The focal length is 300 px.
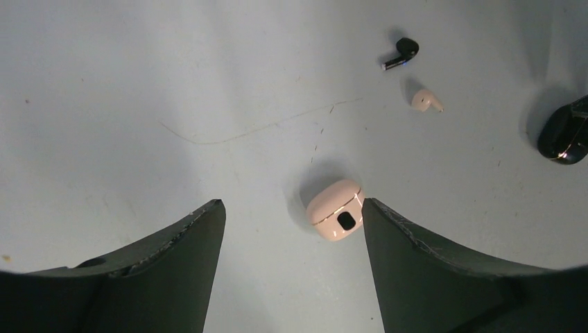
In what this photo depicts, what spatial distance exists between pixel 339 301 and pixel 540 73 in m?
0.286

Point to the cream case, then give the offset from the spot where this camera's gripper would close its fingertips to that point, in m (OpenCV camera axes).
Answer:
(336, 210), offset (0.035, 0.017, 0.099)

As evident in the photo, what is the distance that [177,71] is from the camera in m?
0.227

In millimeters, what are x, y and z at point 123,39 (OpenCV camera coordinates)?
(-127, -93, 216)

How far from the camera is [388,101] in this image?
0.840 ft

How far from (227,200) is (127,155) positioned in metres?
0.087

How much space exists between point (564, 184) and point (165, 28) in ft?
1.314

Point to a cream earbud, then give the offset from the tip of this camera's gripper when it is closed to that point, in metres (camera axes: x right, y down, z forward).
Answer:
(426,102), offset (0.112, -0.074, 0.102)

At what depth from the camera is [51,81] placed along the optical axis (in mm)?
216

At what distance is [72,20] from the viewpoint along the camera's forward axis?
209mm

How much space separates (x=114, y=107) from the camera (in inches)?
8.91

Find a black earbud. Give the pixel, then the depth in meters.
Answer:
(403, 51), 0.240 meters

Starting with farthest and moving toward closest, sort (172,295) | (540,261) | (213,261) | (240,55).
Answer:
1. (540,261)
2. (240,55)
3. (213,261)
4. (172,295)

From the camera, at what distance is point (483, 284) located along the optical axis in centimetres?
6.9

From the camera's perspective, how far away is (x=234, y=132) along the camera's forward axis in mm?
244

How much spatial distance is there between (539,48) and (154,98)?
0.332m

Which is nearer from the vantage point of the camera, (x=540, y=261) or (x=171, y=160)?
(x=171, y=160)

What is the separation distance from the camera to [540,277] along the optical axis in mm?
56

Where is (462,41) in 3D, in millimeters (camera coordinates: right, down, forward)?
(142, -106, 252)
